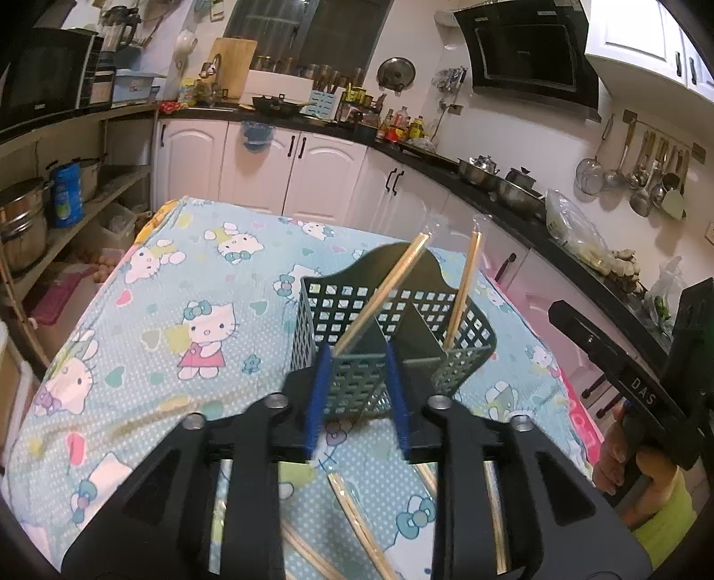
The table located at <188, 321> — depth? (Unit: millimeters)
Approximately 279 mm.
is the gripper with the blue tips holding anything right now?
no, it looks empty
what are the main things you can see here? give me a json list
["tablecloth", "basket", "chopsticks", "cabinets", "countertop", "range hood", "pots", "hanging utensils", "cutting board", "blue can", "shelf", "gripper", "hand"]
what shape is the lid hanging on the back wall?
round
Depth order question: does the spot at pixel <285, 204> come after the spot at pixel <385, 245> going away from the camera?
Yes.
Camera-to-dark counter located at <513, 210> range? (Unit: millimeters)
Approximately 671 mm.
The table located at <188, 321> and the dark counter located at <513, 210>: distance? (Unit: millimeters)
Approximately 796 mm.
